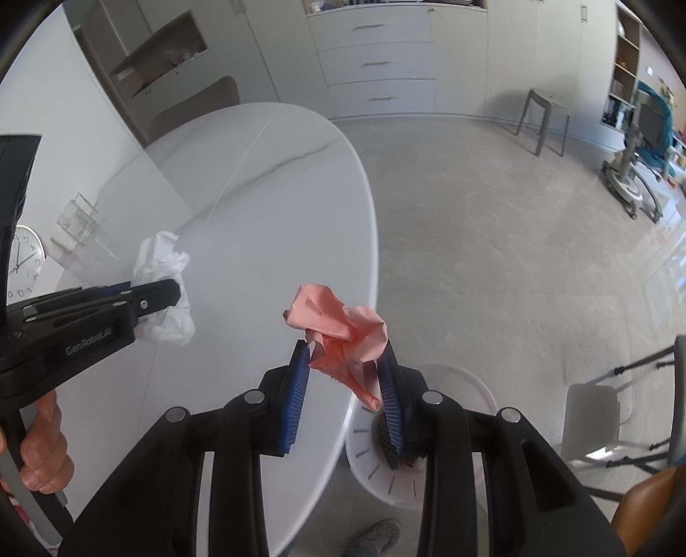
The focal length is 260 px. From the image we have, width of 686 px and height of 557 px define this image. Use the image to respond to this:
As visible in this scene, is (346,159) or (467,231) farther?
(467,231)

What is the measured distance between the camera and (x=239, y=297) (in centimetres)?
25.9

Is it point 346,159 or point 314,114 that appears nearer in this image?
point 346,159

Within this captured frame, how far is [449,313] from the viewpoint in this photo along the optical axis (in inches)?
38.02

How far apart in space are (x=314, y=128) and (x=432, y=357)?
2.713ft

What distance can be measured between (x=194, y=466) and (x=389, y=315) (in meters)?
0.987

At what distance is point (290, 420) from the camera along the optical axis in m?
0.073

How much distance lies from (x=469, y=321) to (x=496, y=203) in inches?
27.21

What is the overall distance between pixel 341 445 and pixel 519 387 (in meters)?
0.917

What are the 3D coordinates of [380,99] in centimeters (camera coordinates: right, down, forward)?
(28.6, -136.5, 161.6)

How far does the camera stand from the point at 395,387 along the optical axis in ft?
0.275

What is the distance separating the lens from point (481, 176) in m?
1.289

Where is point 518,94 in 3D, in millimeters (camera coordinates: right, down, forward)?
(1312, -1403, 1249)

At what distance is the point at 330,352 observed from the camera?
11.8 centimetres

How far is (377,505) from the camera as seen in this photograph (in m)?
0.664

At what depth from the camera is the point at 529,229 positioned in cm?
106.7

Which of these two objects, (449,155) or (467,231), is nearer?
(467,231)

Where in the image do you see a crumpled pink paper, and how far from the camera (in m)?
[343,339], 0.116 m
